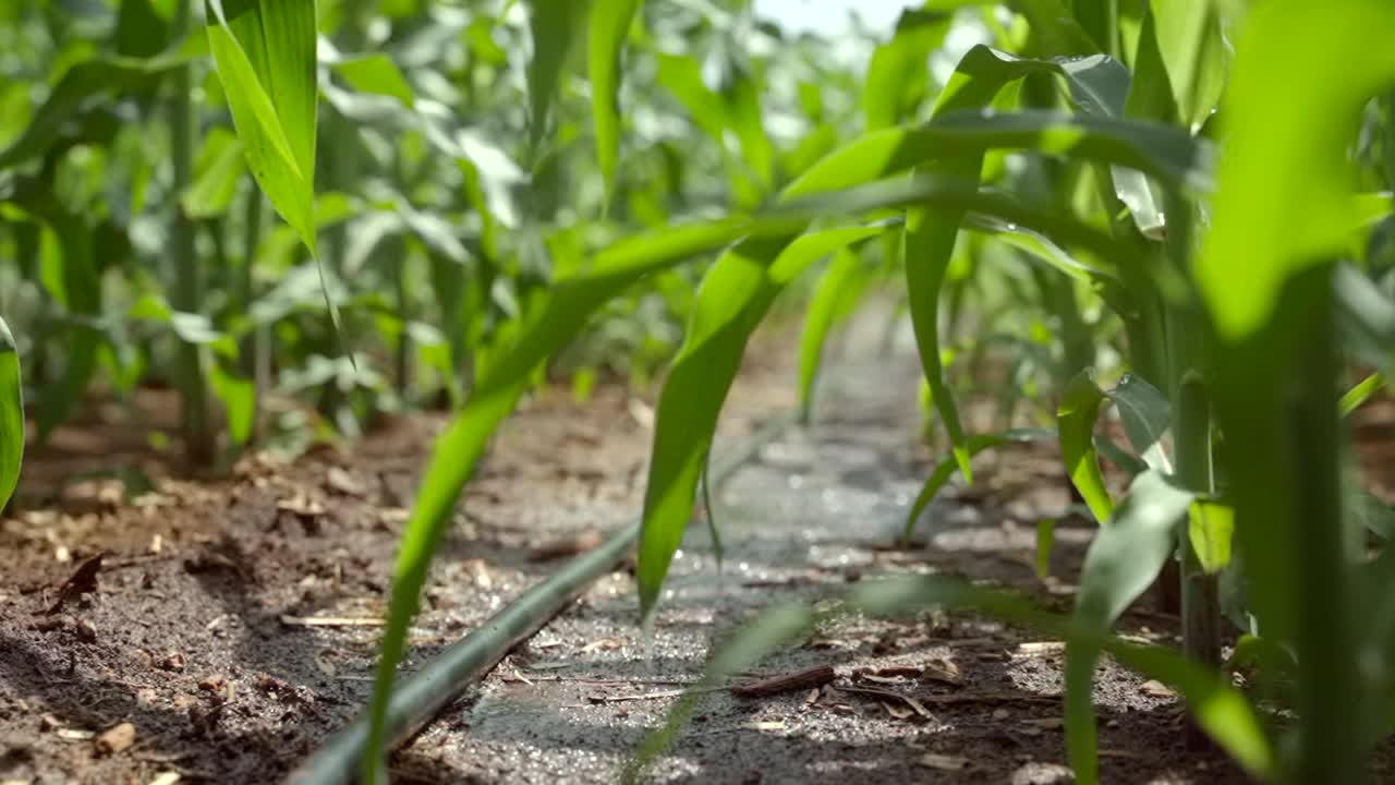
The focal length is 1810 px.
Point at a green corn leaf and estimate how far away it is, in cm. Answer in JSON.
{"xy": [569, 323], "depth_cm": 59.3}
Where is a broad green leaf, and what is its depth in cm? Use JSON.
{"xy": [945, 222], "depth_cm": 74.1}
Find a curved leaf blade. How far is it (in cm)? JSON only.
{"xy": [712, 381], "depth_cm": 69.6}
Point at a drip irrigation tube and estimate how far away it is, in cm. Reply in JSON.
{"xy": [492, 639], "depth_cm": 90.3}
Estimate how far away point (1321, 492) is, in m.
0.52
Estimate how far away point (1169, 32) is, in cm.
73.2
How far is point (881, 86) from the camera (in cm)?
98.4
